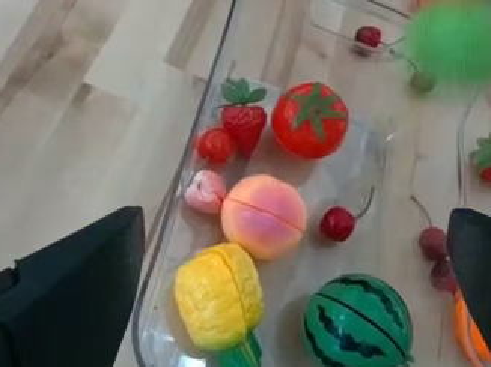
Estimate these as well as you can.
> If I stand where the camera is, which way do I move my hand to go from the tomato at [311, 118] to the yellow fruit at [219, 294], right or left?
left
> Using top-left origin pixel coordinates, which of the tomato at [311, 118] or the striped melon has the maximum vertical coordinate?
the striped melon
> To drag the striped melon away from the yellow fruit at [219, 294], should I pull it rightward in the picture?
yes
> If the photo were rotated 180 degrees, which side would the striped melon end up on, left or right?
left
